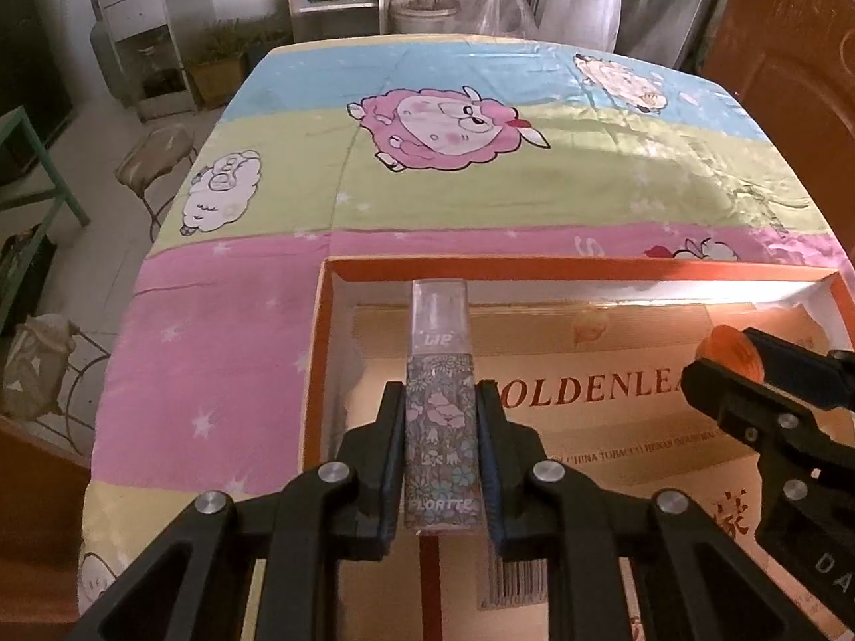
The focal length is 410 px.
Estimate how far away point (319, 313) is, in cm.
13.9
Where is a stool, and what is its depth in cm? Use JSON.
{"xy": [155, 157], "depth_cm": 80.6}
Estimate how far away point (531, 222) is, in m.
0.212
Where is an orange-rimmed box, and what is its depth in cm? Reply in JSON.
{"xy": [315, 356], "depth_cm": 13.1}
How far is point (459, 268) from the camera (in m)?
0.156
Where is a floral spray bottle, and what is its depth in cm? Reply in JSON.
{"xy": [441, 422], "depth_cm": 10.3}
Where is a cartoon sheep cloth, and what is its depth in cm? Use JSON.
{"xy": [448, 137], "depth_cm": 25.2}
